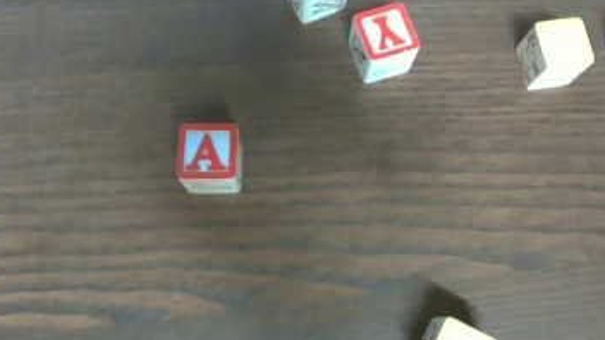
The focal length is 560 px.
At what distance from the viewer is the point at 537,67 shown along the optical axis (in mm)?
322

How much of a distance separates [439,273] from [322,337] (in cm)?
7.4

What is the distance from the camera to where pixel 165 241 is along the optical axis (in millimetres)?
308

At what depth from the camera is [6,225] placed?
309 mm

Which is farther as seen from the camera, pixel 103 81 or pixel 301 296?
pixel 103 81

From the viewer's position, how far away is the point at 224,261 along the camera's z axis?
0.305m

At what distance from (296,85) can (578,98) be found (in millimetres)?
175

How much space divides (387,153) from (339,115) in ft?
0.118

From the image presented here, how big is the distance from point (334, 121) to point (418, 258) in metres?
0.093

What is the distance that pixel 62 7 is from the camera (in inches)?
13.64

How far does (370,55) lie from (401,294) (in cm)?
13.2

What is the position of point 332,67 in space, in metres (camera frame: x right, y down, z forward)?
(0.019, -0.061, 0.339)

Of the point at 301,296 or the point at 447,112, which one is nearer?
the point at 301,296

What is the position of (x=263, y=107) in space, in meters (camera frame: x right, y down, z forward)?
(-0.022, -0.036, 0.331)

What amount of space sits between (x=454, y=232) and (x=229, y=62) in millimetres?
165

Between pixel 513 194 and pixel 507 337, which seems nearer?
pixel 507 337

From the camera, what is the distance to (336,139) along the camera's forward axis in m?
0.326

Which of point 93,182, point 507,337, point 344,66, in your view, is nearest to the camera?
point 507,337

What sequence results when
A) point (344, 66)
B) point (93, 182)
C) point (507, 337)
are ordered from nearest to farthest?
point (507, 337)
point (93, 182)
point (344, 66)

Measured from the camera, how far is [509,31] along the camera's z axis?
0.349 m

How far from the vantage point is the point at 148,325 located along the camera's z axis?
0.968ft

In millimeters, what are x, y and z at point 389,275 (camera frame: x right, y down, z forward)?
(48, 58, 305)

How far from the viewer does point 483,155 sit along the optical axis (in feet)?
1.068
